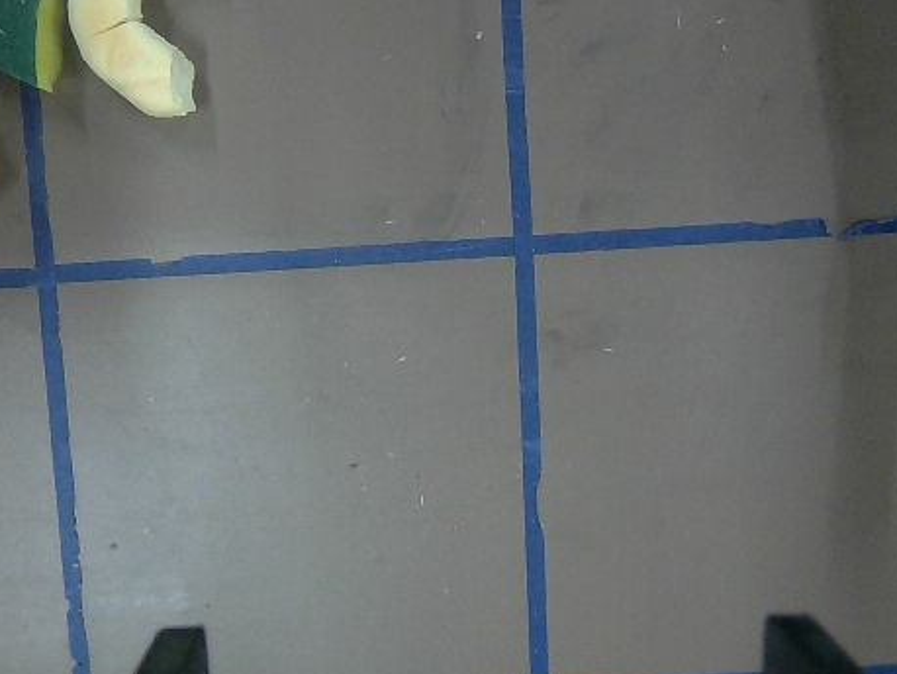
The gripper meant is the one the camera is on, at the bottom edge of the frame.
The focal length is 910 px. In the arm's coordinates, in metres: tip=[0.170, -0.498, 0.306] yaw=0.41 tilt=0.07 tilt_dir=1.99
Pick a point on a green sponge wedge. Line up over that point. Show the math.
Green sponge wedge: at (0, 6)
Going straight down, the gripper lands at: (441, 407)
Gap right in the image ≈ -0.202 m
Gap up in the image ≈ 0.198 m
Image right, in the arm's axes = (cos(yaw), sin(yaw)) = (cos(0.41), sin(0.41)) = (0.917, 0.399)
Image up, in the arm's axes = (-sin(yaw), cos(yaw)) = (-0.399, 0.917)
Move = gap right × image right + gap up × image up = -0.202 × (0.917, 0.399) + 0.198 × (-0.399, 0.917) = (-0.264, 0.101) m
Target = tip + move = (0.170, -0.498) + (-0.264, 0.101) = (-0.094, -0.397) m
Length of the move = √((-0.264)² + 0.101²) = 0.283 m
Already lined up (within 0.02 m)? 0.283 ≥ 0.02, so no
